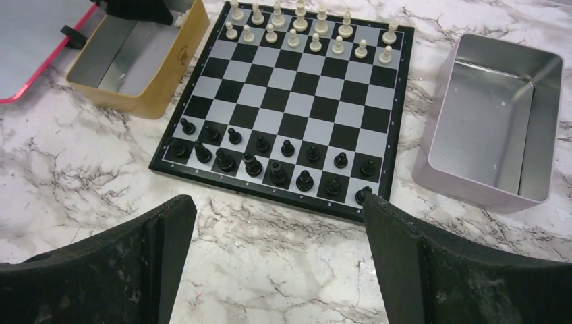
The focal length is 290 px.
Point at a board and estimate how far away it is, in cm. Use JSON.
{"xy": [320, 99], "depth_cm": 37.0}
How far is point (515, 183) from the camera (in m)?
0.33
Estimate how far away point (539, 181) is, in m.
0.30
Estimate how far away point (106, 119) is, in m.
0.40
